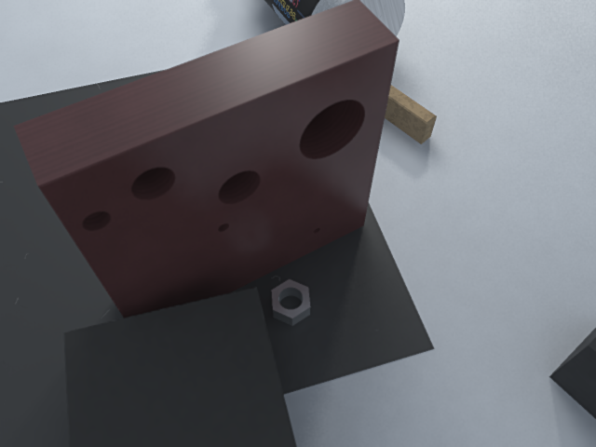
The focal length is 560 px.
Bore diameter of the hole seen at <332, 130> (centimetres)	3
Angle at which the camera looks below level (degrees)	58
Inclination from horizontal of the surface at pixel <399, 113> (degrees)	90
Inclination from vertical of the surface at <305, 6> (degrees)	29
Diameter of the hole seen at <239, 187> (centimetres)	2
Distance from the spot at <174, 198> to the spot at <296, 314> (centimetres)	10
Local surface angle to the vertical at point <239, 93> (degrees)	90
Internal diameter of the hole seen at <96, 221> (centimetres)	1
